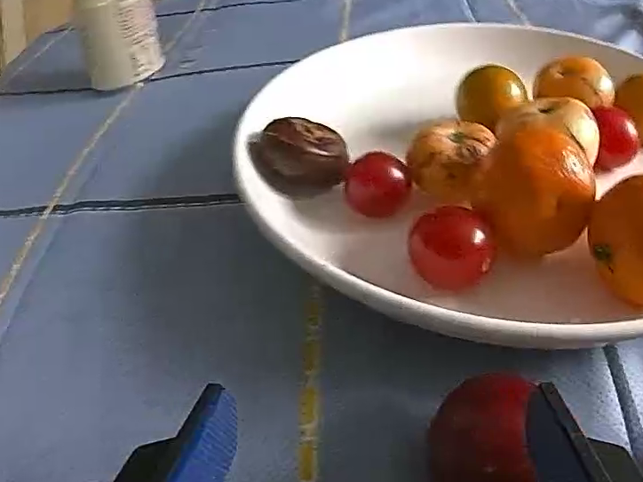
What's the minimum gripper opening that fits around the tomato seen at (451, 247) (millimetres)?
In reality, the tomato seen at (451, 247) is 28 mm wide.
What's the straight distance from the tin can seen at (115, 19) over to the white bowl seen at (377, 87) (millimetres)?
The segment joining the tin can seen at (115, 19) and the white bowl seen at (377, 87) has a length of 205 mm.
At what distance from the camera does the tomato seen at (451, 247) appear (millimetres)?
Relative to the camera, the tomato seen at (451, 247) sits at a depth of 183 mm.
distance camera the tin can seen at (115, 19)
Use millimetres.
The tin can seen at (115, 19) appears at a camera distance of 335 mm.
